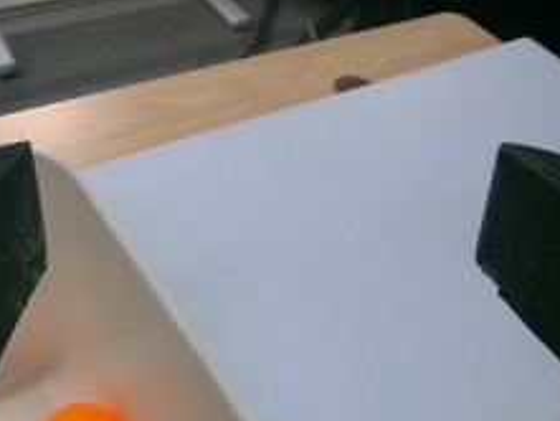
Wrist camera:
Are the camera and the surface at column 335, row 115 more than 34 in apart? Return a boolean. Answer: False
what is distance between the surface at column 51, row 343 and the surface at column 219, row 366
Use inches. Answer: 3.6 in.
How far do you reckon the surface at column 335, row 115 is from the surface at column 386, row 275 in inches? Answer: 6.7 in.
